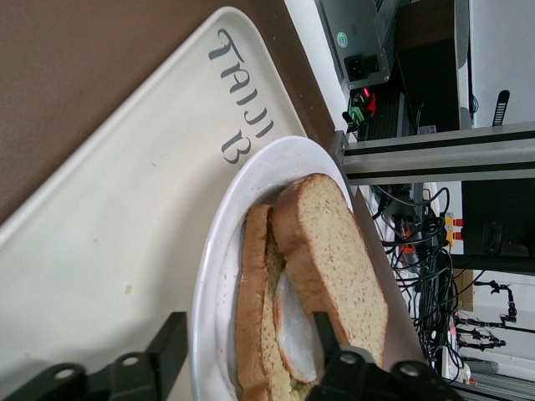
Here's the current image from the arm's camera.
[INFO] the white plate at pixel (292, 158) left-right offset from the gripper axis: right 0.026 metres
[INFO] Hand cam up/down from the tool axis for the white plate at pixel (292, 158): up
